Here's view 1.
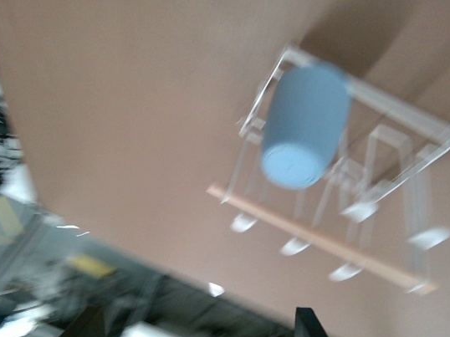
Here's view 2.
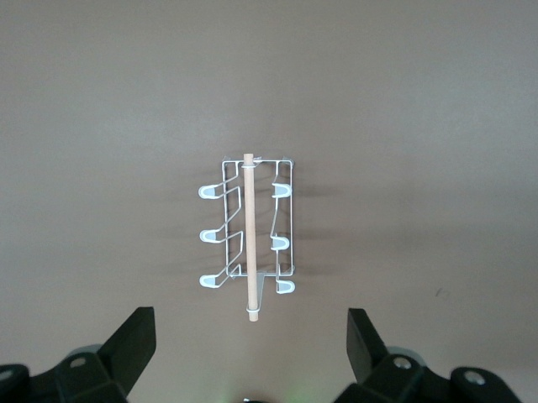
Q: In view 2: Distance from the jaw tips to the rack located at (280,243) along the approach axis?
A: That'd be 0.319 metres.
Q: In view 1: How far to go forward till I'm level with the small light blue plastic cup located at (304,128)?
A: 0.108 metres in the pointing direction.
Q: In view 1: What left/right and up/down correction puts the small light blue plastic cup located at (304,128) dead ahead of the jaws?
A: That's 0.079 metres to the right and 0.115 metres up.
